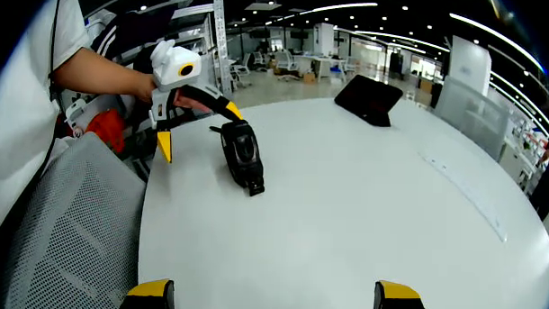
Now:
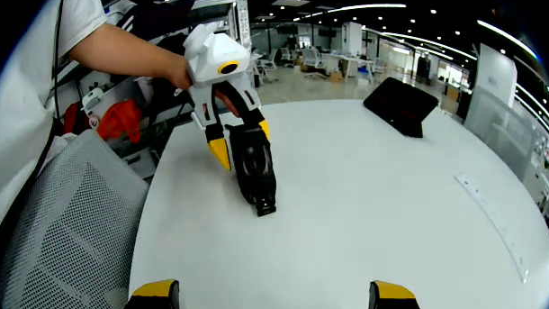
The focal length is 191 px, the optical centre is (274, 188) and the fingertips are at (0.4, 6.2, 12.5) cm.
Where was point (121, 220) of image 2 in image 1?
[123, 215]
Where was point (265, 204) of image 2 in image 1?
[255, 185]
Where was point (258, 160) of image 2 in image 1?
[248, 148]
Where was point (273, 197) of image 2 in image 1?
[261, 179]
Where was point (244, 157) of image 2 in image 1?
[236, 145]
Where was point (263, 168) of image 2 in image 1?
[252, 155]
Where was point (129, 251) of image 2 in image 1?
[132, 245]
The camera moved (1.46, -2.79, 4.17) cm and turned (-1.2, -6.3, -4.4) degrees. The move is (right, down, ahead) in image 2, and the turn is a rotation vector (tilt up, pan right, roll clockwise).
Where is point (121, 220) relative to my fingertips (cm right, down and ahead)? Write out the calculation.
In image 1: (123, 215)
Lens distortion: too large to triangulate
Estimated depth ≈ 21.5 cm
Right of the camera ≈ -22.7 cm
Down from the camera ≈ 4.8 cm
Offset = (right, down, depth) - fingertips = (-22.7, 4.8, 21.5) - (0.4, 6.2, 12.5) = (-23.1, -1.4, 9.0) cm
Is that point where the fingertips would close? no
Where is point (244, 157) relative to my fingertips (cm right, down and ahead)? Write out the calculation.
In image 1: (236, 145)
Lens distortion: too large to triangulate
Estimated depth ≈ 21.4 cm
Right of the camera = (x - centre x) · depth / focal length = (244 - 274) · 21.4 / 191 = -3.4 cm
Down from the camera = (y - centre y) · depth / focal length = (157 - 188) · 21.4 / 191 = -3.5 cm
Offset = (right, down, depth) - fingertips = (-3.4, -3.5, 21.4) - (0.4, 6.2, 12.5) = (-3.8, -9.7, 8.9) cm
Is that point where the fingertips would close? no
